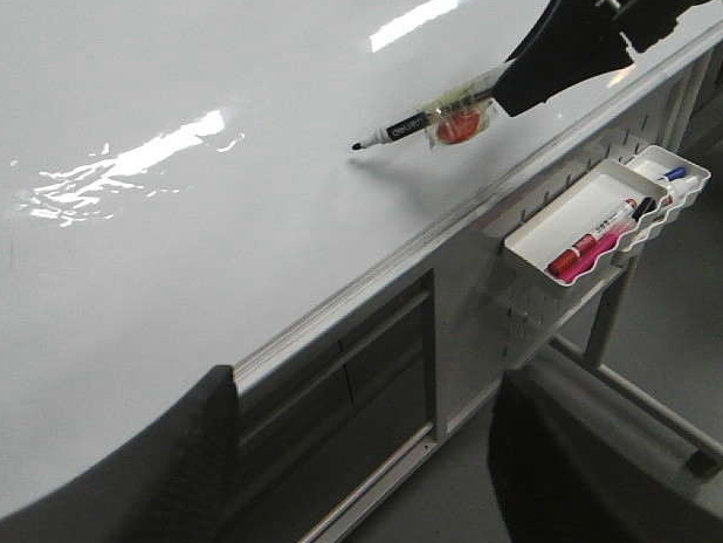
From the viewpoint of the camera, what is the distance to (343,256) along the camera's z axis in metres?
0.40

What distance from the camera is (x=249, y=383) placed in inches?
14.60

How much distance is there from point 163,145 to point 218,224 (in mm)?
56

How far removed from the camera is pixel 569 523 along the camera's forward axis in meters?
0.08

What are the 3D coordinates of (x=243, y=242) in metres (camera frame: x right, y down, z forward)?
(-0.074, -0.018, 0.365)

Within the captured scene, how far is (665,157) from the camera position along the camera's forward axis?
74.8 centimetres

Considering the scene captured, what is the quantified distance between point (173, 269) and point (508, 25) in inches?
12.42

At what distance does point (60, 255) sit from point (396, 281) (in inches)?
8.57

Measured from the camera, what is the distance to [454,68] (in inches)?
16.86

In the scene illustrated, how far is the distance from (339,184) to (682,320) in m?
1.24

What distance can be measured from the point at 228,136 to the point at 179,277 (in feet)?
0.30

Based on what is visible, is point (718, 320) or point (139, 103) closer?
point (139, 103)

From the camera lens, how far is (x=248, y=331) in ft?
1.22

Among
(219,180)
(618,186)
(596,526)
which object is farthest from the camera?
(618,186)

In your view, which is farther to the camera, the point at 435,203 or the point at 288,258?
the point at 435,203

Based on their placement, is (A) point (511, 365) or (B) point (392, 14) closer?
(B) point (392, 14)

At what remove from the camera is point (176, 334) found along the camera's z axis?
349 millimetres

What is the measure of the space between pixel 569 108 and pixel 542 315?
393 mm

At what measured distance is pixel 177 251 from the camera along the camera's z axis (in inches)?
13.59

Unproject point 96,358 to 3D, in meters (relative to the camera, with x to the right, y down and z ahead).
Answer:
(-0.148, 0.048, 0.329)

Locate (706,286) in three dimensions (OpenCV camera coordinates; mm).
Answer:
(839, 35, 1413)

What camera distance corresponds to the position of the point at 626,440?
1.18 metres

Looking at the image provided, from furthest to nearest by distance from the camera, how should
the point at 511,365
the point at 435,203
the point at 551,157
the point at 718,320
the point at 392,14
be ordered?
the point at 718,320 > the point at 511,365 > the point at 551,157 > the point at 435,203 > the point at 392,14
